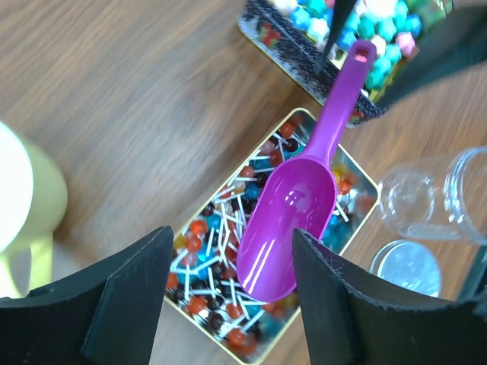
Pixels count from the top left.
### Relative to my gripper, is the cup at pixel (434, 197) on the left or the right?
right

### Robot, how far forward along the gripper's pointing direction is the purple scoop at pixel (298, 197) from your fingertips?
81 mm

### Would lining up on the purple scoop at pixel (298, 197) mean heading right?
yes

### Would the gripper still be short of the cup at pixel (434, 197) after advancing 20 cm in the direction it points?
no

